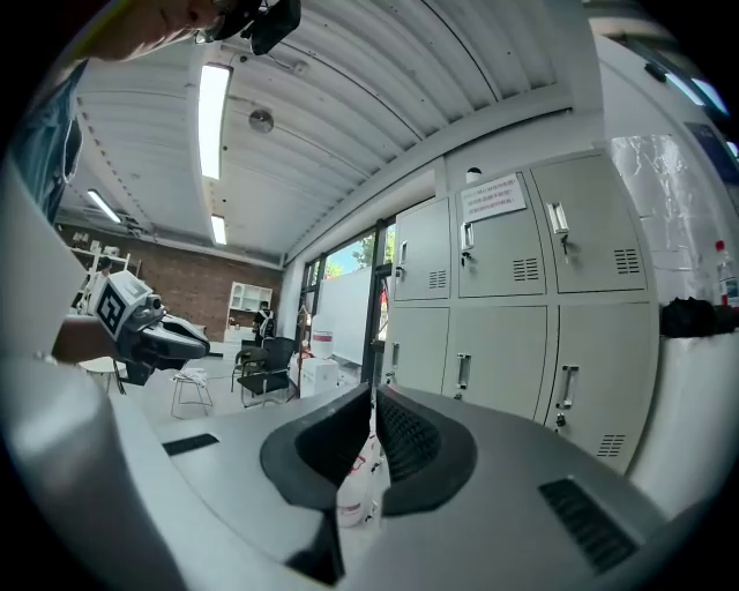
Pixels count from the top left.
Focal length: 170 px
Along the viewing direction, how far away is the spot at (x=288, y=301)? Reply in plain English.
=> Looks like 13.0 feet.
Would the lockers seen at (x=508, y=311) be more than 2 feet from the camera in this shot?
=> No
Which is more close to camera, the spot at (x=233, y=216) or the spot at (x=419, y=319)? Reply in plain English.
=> It looks like the spot at (x=419, y=319) is nearer.
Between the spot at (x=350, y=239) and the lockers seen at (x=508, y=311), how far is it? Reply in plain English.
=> I get 8.7 feet.
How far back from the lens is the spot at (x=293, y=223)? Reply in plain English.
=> Depth: 9.8 feet.
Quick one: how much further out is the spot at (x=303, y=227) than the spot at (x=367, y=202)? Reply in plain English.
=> The spot at (x=303, y=227) is farther by 3.9 feet.
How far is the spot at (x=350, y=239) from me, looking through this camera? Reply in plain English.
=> Approximately 9.1 feet.
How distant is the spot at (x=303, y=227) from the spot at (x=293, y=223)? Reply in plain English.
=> Just about 0.7 feet.
